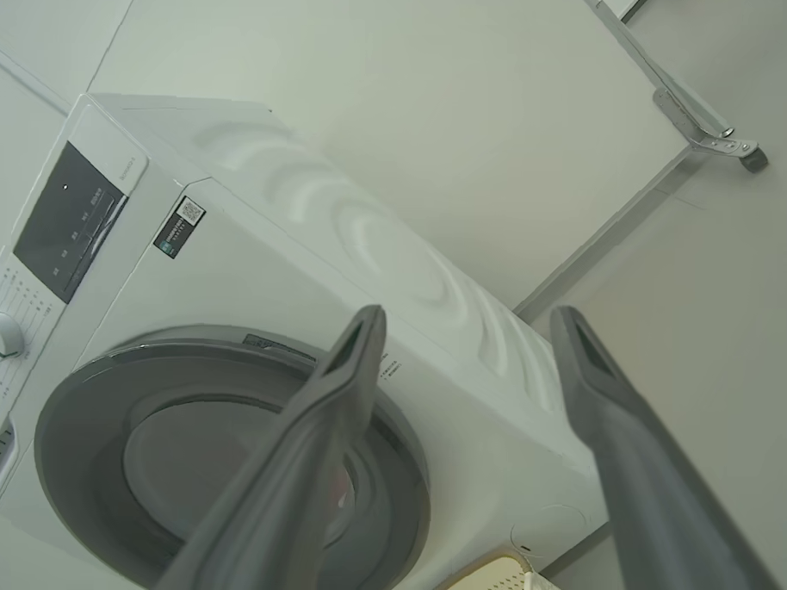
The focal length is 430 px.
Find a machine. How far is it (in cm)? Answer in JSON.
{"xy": [201, 251], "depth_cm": 39.8}
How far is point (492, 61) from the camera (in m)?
0.813
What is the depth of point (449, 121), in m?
0.850
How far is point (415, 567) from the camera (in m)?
0.553
